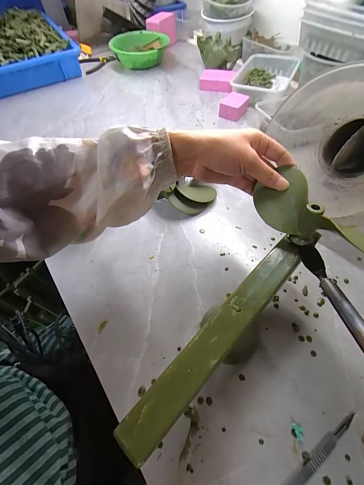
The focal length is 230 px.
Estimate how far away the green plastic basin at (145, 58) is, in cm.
81.9
